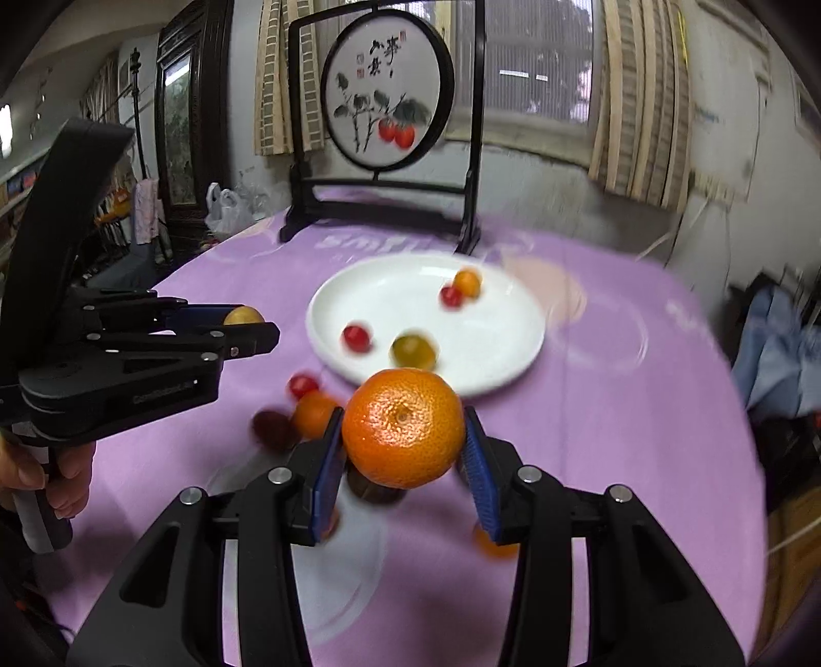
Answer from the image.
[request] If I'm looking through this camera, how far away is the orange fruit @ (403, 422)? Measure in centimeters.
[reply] 9.6 centimeters
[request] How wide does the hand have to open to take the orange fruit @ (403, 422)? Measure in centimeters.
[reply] 4.1 centimeters
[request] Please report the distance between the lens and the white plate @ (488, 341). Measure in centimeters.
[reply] 33.7 centimeters
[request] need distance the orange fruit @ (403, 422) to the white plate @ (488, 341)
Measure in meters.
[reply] 0.258 meters
